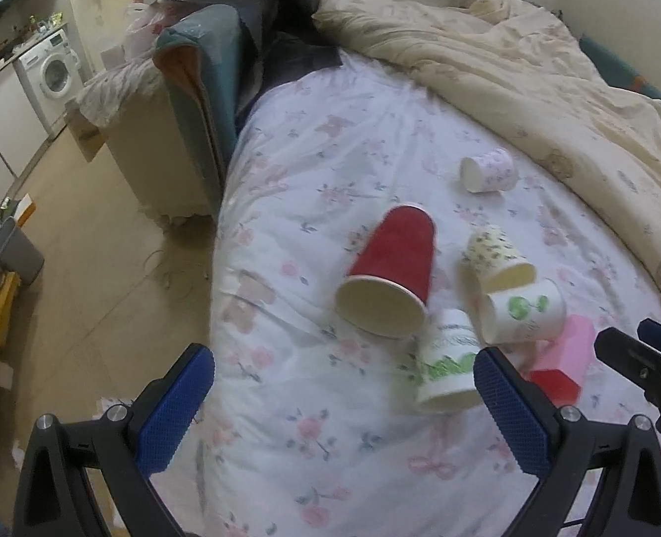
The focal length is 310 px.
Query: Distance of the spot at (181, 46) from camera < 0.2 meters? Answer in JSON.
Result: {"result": false}
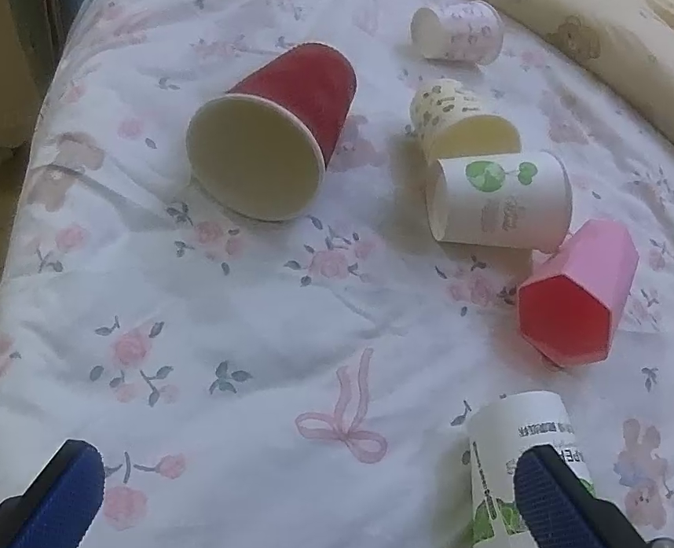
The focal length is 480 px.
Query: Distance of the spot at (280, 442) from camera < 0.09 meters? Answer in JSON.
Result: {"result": false}
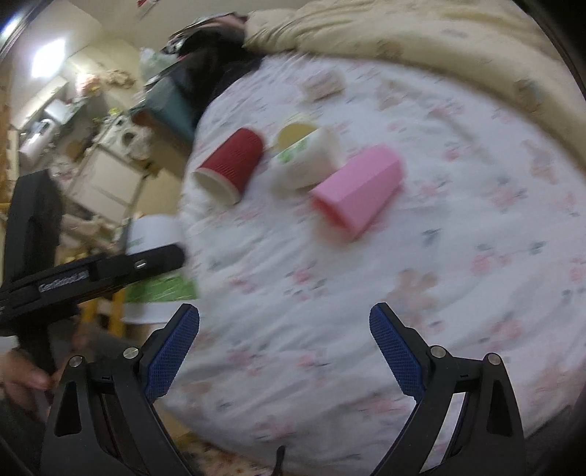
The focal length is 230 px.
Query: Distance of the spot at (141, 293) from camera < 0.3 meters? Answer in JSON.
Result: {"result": true}
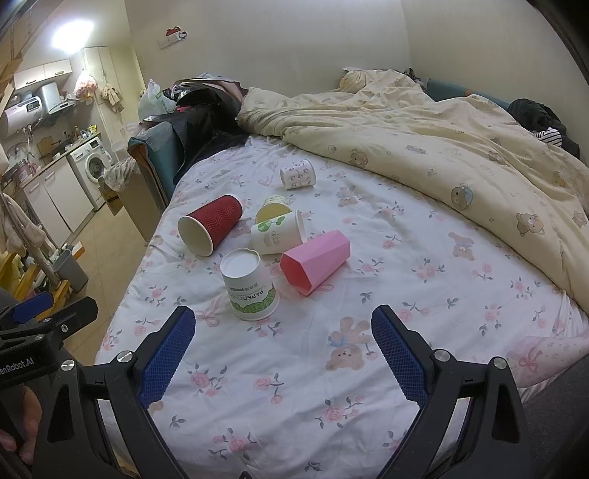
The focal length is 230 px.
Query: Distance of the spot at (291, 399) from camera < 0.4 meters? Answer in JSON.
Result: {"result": true}
